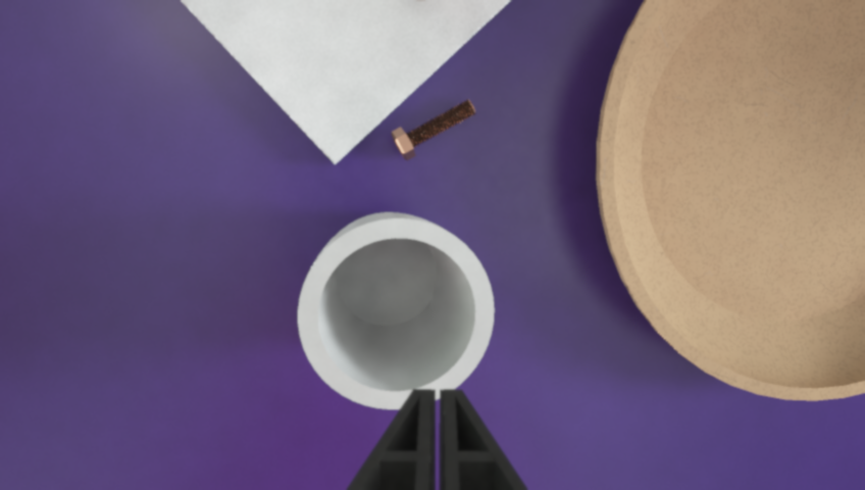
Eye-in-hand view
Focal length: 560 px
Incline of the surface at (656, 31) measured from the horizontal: 38 deg
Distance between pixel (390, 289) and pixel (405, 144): 0.049 meters
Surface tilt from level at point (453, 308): 87 deg
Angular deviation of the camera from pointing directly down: 11 deg
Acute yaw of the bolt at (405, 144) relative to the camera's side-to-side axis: 28 deg
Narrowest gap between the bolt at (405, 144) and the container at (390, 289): 0.018 meters
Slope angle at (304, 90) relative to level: 0 deg
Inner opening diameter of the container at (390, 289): 0.040 meters
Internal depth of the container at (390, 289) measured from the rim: 0.050 meters
